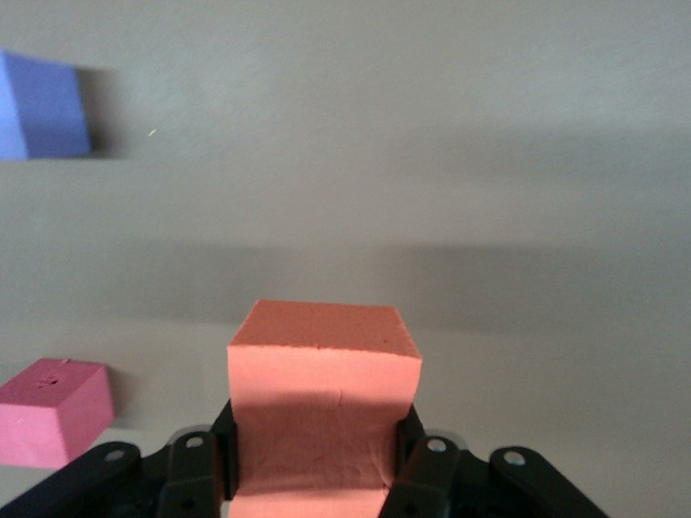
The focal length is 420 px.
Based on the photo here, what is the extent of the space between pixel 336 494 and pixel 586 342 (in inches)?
10.49

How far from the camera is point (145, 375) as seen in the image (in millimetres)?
363

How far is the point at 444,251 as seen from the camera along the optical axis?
310 mm

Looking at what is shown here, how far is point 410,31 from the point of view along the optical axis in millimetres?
264

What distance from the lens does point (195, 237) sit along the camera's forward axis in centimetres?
31.9

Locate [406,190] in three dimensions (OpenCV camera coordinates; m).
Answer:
(0.041, -0.052, 0.297)

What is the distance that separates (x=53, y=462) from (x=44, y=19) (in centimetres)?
32.1

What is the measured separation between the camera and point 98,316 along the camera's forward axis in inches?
13.67

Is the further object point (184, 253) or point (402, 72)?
point (184, 253)

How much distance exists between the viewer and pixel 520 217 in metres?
0.298

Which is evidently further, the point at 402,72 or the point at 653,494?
the point at 653,494

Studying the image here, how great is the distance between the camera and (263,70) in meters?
0.278

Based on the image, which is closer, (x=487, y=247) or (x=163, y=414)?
(x=487, y=247)

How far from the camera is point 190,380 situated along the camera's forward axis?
0.362 m

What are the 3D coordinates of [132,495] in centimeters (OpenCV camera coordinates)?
(-5.4, 5.7, 10.2)

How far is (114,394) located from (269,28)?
32.9 cm

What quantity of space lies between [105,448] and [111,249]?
25.9 cm

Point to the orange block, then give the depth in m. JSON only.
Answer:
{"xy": [322, 414], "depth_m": 0.133}
